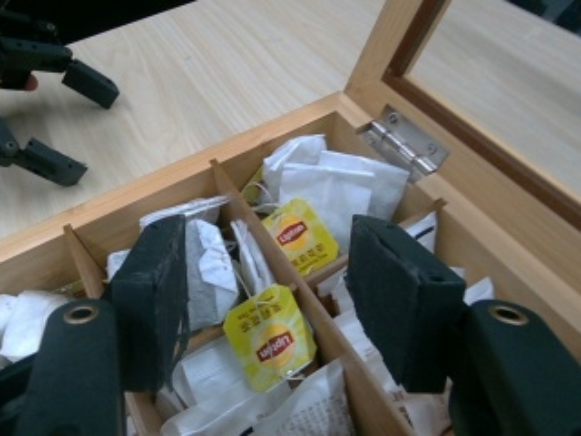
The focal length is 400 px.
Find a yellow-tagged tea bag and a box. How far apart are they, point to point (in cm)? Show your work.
Yellow-tagged tea bag: at (269, 338), depth ≈ 13.9 cm
Box: at (527, 240), depth ≈ 14.6 cm
Offset across the image ≈ 10.3 cm
Depth offset = 14.6 − 13.9 = 0.7 cm
Straight-line distance = √(offset across the image² + depth offset²) = √(10.3² + 0.7²) = 10.3 cm
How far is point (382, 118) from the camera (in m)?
0.189
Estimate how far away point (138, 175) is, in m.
0.282
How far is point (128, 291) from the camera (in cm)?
7.1
